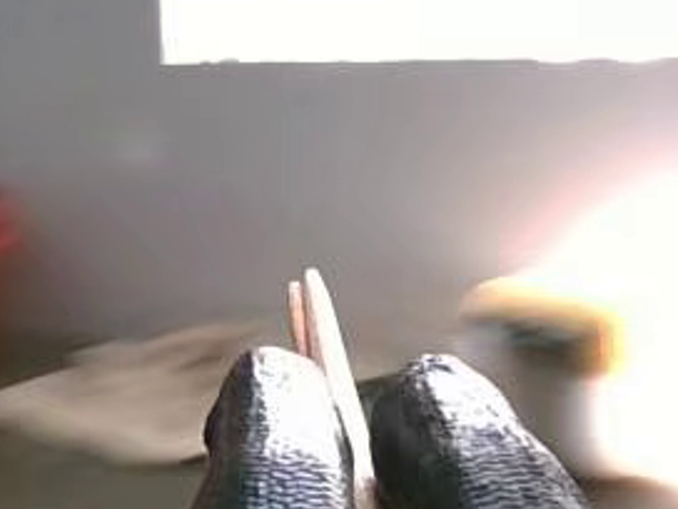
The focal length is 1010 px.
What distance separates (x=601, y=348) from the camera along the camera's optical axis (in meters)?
0.425

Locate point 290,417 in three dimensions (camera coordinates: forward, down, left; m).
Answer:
(0.077, 0.013, 0.004)

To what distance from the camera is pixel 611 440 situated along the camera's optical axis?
1.441 ft

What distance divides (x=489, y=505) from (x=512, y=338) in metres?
0.389

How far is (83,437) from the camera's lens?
19.78 inches

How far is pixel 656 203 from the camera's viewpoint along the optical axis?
0.534 m

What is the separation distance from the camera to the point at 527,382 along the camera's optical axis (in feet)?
1.484

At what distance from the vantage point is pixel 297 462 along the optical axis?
0.072m

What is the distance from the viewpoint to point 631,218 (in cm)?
54.0

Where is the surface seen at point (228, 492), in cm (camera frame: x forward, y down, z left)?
(6.8, 1.6, 0.8)

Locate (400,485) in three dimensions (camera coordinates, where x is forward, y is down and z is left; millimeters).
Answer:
(77, 18, -5)

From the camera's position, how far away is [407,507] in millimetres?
75

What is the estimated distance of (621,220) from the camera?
0.542 m
